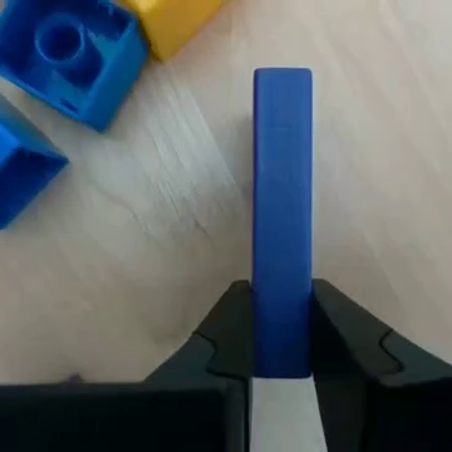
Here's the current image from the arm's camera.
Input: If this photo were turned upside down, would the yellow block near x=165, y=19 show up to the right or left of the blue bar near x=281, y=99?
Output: right
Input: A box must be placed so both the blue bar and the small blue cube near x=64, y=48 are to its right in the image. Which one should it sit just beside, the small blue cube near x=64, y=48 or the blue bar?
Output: the small blue cube
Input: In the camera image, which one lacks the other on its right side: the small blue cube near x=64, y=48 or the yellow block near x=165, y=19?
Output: the yellow block
